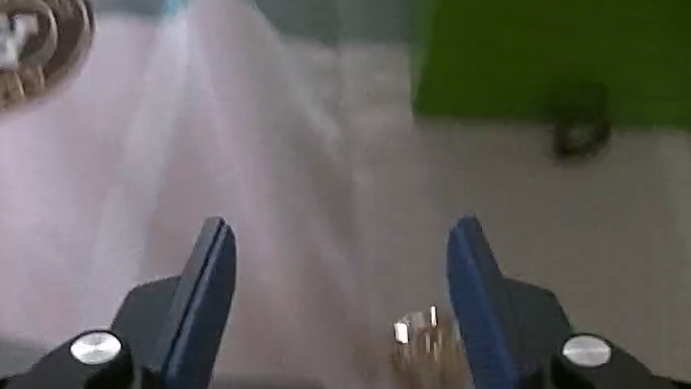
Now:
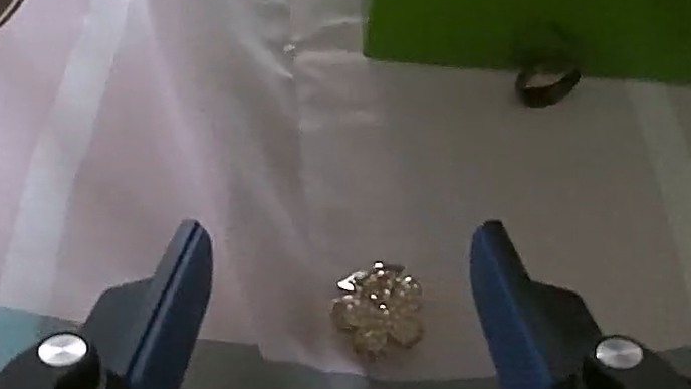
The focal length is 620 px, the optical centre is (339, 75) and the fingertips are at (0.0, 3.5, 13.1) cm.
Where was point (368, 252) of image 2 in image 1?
[419, 300]
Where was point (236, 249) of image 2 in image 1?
[297, 295]
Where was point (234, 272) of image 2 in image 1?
[301, 321]
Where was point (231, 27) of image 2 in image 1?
[286, 88]
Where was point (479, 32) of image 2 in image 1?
[516, 90]
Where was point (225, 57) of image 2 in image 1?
[281, 117]
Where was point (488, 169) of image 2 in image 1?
[527, 221]
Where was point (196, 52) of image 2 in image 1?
[253, 113]
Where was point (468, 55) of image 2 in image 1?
[506, 110]
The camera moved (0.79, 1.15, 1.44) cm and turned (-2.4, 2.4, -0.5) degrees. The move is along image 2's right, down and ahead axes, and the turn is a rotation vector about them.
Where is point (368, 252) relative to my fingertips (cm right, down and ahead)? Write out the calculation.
In image 1: (419, 300)
Lens distortion: too large to triangulate
Estimated depth ~ 15.7 cm
Right of the camera = (x - centre x) * depth / focal length = (368 - 339) * 15.7 / 620 = 0.7 cm
Down from the camera = (y - centre y) * depth / focal length = (252 - 75) * 15.7 / 620 = 4.5 cm
Offset = (right, down, depth) - fingertips = (0.7, 4.5, 15.7) - (0.0, 3.5, 13.1) = (0.7, 1.0, 2.6) cm
Would the fingertips close on that exact spot? no
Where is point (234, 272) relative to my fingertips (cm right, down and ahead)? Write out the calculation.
In image 1: (301, 321)
Lens distortion: significant, but it mostly cancels in the depth
With the camera's turn undone = (301, 321) rotated by (2.4, -2.4, 0.5) degrees = (274, 292)
Disparity in x = 274 - 234 = 40 px
Pixels from centre = 274 - 339 = -65 px
Depth = (focal length * move right - pixels from centre * move ahead) / disparity = (620 * 0.79 - (-65) * 1.44) / 40 = (489.8 - (-93.6)) / 40 = 583.4 / 40 = 14.6 cm
Right of the camera ~ -2.6 cm
Down from the camera ~ 4.9 cm
Offset = (right, down, depth) - fingertips = (-2.6, 4.9, 14.6) - (0.0, 3.5, 13.1) = (-2.6, 1.4, 1.5) cm
Would the fingertips close on that exact spot? maybe
